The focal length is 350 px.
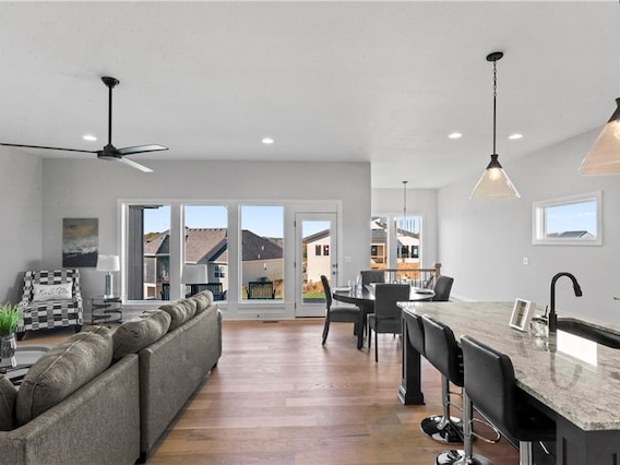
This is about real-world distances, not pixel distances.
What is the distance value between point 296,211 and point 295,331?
7.03 ft

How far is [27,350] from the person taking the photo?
2.92 m

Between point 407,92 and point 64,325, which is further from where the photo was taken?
point 64,325

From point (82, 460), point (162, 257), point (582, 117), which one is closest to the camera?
point (82, 460)

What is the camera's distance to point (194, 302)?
11.2 feet

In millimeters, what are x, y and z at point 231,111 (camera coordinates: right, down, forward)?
(-865, -1343, 3868)

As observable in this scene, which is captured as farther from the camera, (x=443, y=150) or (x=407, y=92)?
(x=443, y=150)

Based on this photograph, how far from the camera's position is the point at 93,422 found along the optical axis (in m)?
1.65

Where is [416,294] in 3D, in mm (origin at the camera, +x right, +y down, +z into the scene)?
(1388, 802, 4457)

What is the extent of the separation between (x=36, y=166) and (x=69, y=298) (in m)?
2.40

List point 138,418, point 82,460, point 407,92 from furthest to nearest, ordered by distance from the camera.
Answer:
1. point 407,92
2. point 138,418
3. point 82,460

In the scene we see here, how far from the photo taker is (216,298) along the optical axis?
6340 millimetres

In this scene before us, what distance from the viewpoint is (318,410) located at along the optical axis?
2.84m

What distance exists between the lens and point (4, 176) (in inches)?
212

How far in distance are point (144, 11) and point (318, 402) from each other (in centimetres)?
316

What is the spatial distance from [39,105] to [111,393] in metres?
3.42

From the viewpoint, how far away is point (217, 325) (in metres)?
3.89

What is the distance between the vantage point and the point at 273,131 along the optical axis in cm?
455

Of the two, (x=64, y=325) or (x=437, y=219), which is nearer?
(x=64, y=325)

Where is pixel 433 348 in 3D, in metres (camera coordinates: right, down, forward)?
(0.74, 0.70, 2.05)

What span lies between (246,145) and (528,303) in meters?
4.31

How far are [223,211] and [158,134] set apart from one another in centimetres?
191

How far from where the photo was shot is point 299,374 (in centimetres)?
361
